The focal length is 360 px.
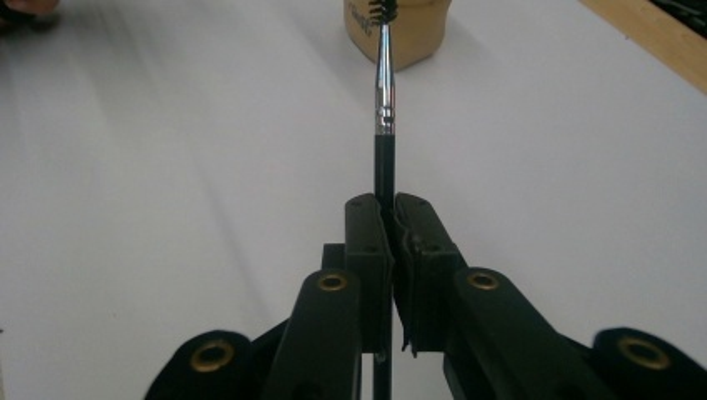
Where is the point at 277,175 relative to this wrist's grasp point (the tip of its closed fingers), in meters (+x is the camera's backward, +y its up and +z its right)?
(-0.129, 0.022, -0.059)

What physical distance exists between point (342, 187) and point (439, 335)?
0.168m

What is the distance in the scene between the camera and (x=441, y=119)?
0.271 metres

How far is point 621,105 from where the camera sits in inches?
11.21

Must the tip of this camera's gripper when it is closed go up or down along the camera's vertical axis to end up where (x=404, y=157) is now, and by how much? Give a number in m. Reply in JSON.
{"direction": "up", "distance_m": 0.036}

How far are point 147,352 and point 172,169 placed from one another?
0.374ft

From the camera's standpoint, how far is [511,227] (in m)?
0.231

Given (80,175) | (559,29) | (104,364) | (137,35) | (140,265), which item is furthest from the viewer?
(559,29)

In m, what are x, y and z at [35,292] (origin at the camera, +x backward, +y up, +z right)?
(-0.199, -0.051, -0.176)

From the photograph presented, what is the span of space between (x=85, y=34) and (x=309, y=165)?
0.227 meters

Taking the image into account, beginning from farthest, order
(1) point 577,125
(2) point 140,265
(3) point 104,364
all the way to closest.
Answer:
(1) point 577,125
(2) point 140,265
(3) point 104,364

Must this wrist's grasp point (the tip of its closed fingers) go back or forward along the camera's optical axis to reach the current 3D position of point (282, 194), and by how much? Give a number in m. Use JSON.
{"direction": "forward", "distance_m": 0.123}

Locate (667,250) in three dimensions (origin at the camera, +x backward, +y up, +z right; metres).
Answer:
(-0.228, -0.033, 0.200)

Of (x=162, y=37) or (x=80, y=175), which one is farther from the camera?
(x=162, y=37)

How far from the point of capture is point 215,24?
309 mm

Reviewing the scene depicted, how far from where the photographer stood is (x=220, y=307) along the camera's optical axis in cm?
20.0

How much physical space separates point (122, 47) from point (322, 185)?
0.209m

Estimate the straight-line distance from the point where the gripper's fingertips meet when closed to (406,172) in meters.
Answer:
0.141

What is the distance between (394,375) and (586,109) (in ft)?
0.811

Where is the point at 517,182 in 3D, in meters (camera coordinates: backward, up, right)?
(-0.248, 0.012, 0.113)

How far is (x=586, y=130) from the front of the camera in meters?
0.272

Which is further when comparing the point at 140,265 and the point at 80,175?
the point at 80,175

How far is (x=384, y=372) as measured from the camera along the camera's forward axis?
0.305 feet

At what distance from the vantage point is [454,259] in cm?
7.3

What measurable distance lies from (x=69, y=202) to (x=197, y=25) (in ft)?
0.581

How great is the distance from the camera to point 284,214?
0.229m
